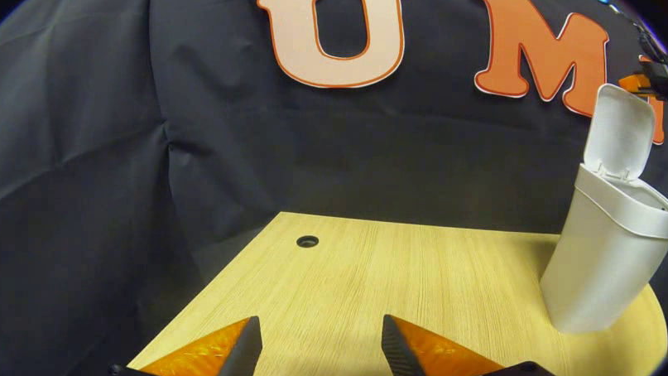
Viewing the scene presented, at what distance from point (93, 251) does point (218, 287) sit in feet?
0.887

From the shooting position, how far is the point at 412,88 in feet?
1.458

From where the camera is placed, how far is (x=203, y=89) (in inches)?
19.17

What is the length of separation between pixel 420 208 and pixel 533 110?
1.173 feet

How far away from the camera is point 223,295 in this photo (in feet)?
1.272

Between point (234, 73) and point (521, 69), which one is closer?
point (521, 69)

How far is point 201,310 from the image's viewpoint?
0.349m

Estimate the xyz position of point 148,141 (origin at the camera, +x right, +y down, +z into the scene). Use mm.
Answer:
(-402, -127, 471)

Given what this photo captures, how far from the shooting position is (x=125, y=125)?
1.326ft

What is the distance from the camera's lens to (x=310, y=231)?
1.921ft

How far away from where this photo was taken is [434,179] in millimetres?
535

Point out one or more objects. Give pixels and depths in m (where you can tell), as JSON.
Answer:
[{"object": "white bin", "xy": [605, 253]}, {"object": "wooden table", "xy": [369, 279], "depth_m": 0.431}]

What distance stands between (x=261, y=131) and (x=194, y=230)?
12.71 inches

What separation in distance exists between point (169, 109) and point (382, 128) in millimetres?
463

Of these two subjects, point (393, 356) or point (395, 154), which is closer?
point (393, 356)

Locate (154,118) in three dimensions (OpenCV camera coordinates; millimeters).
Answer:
(-396, -187, 477)

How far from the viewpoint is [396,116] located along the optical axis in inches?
18.98
